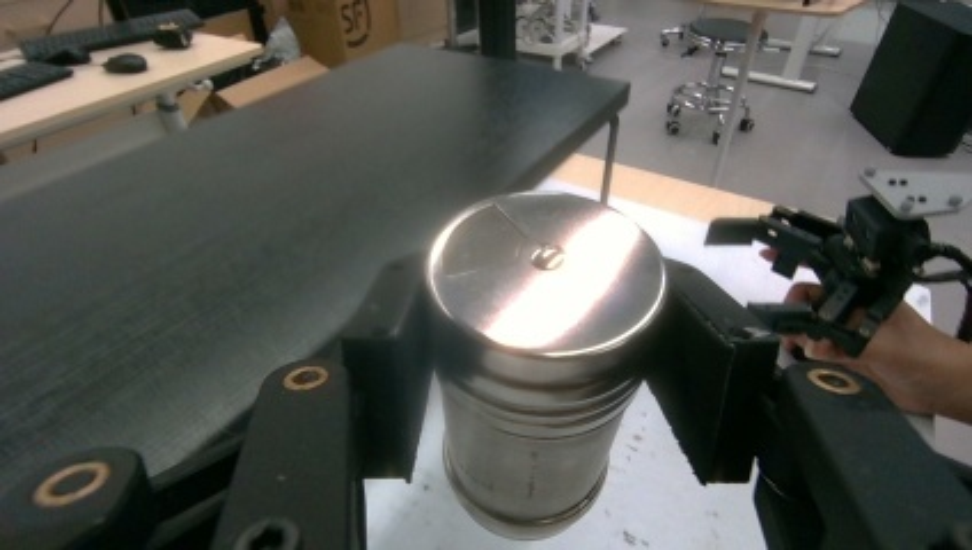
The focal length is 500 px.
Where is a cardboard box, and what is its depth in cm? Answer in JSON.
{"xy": [345, 28], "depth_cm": 230.7}
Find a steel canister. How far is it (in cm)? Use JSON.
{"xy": [544, 269], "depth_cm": 7.3}
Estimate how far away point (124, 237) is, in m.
0.205
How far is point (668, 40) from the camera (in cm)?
323.2
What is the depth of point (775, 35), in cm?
326.2
